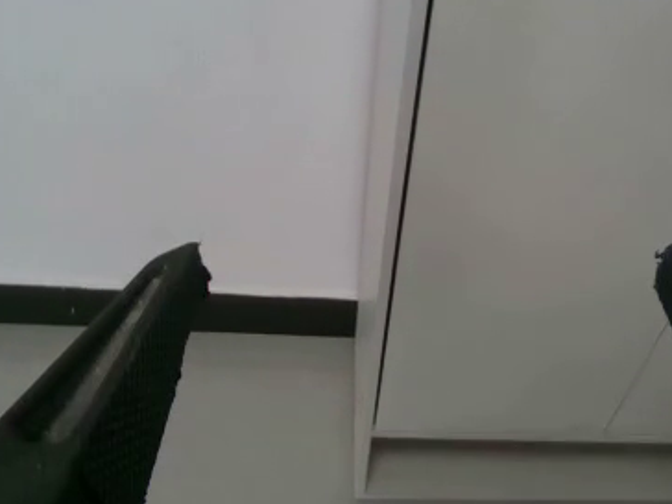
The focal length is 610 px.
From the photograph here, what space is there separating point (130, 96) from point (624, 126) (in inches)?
21.78

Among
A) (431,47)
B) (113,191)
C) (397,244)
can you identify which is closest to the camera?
(431,47)

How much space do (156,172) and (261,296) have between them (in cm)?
23.3

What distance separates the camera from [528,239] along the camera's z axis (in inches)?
19.73

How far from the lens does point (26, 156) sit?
778 millimetres

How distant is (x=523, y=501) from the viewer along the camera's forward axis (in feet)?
2.489

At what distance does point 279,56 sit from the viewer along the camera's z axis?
2.311ft

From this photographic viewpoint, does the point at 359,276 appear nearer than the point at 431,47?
No

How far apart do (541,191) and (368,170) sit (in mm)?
266

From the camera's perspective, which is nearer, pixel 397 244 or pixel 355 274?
pixel 397 244

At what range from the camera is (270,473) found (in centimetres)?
77.1

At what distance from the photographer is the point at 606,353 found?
1.965 feet

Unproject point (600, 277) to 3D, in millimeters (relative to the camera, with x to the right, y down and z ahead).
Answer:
(245, 24, 533)

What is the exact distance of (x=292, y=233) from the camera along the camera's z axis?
84.4 cm

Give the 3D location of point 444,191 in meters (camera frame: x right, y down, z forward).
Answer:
(0.085, -0.048, 0.468)

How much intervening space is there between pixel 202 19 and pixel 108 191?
26.1 centimetres

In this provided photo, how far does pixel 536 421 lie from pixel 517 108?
39.7cm

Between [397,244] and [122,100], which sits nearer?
[397,244]

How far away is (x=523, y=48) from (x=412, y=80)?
7.8 cm

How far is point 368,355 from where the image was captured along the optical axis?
0.630m

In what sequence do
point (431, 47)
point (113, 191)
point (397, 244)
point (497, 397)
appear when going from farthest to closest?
point (113, 191)
point (497, 397)
point (397, 244)
point (431, 47)

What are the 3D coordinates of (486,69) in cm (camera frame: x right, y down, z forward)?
(10.4, -12.5, 41.0)

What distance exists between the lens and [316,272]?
0.882m
